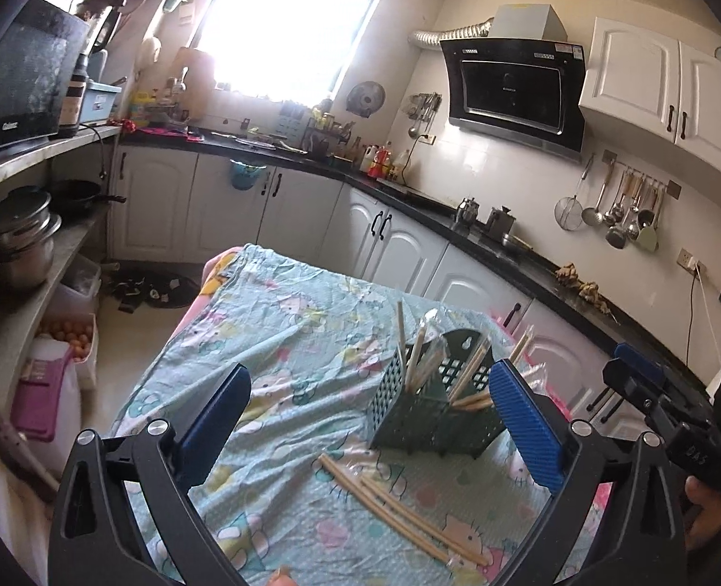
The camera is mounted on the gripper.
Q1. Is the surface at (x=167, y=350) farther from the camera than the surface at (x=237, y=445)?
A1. yep

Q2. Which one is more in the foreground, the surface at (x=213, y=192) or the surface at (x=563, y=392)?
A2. surface at (x=563, y=392)

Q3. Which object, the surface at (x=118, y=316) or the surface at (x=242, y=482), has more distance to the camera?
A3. surface at (x=118, y=316)

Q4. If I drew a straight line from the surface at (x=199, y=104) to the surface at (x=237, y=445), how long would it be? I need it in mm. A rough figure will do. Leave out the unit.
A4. 1887

